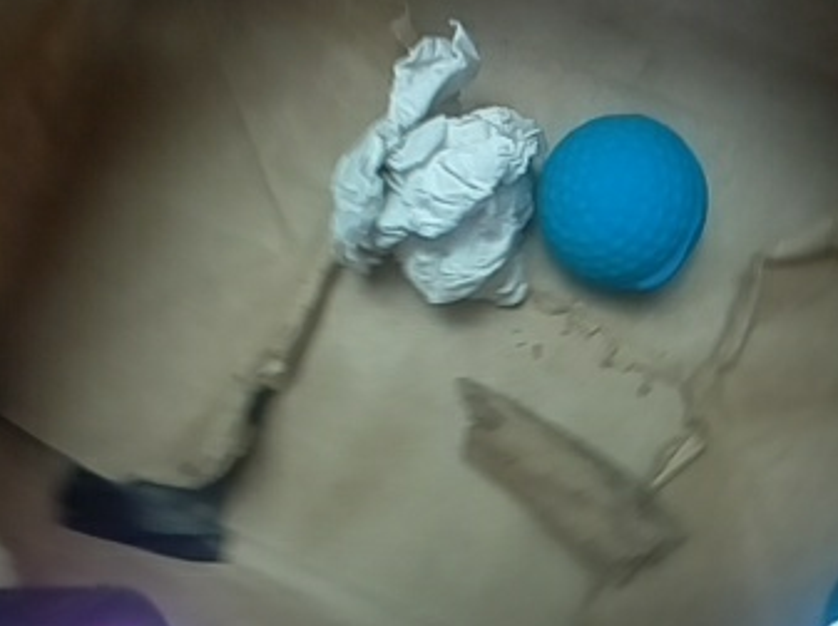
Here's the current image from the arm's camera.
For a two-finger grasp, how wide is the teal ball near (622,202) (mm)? 38
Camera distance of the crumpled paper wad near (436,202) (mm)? 176
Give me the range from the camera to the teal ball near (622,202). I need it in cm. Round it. 18
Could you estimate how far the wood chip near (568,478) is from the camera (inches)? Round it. 8
